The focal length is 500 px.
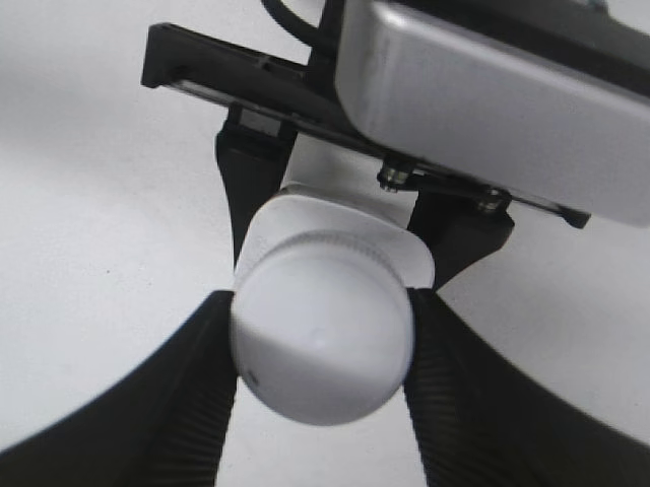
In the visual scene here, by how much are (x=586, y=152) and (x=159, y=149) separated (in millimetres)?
200

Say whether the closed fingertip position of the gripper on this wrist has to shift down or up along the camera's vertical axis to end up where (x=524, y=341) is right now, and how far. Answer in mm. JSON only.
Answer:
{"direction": "down", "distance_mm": 30}

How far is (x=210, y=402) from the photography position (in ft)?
0.308

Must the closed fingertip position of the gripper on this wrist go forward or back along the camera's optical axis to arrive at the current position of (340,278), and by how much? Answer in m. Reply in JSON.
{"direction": "back", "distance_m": 0.021}

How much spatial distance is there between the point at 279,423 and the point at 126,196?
0.431 feet

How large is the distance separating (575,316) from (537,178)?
178mm

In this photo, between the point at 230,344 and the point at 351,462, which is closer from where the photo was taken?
the point at 230,344

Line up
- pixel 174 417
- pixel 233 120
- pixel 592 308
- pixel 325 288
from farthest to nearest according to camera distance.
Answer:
pixel 592 308 → pixel 233 120 → pixel 325 288 → pixel 174 417

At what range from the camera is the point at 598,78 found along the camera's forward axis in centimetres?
7.9

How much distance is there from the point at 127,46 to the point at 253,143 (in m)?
0.117

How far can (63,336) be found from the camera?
0.789 ft

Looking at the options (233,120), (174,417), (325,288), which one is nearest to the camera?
(174,417)

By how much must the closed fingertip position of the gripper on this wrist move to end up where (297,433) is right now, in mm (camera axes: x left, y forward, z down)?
(13, 119, 75)

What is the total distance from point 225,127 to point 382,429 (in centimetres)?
16.1

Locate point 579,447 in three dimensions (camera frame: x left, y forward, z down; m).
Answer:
(-0.031, 0.062, 0.027)

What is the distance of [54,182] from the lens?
0.240 meters

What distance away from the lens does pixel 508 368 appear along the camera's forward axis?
0.084 m

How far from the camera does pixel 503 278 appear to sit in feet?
0.783

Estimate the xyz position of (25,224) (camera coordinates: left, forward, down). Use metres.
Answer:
(0.144, 0.240, 0.000)

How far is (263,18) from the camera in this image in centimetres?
23.8

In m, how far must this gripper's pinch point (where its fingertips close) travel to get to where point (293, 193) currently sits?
0.047

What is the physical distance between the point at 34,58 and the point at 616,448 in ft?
0.887

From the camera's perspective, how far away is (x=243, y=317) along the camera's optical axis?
102mm

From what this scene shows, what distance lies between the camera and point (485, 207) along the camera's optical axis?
0.546ft

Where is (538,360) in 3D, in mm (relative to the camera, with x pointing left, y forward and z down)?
(-101, 239, 65)

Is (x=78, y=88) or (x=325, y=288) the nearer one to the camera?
(x=325, y=288)

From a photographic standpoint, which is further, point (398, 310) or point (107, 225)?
point (107, 225)
